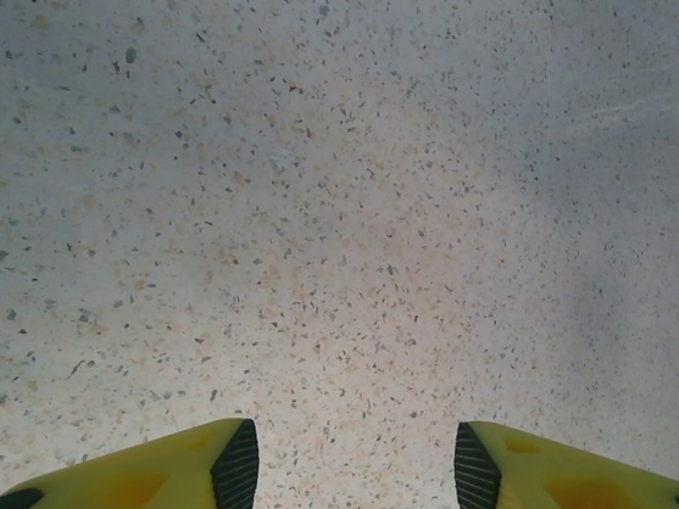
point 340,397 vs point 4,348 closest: point 4,348
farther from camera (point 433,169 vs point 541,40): point 541,40
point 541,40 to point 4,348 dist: 31.3 centimetres
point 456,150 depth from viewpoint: 25.0 centimetres
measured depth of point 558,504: 6.8 centimetres
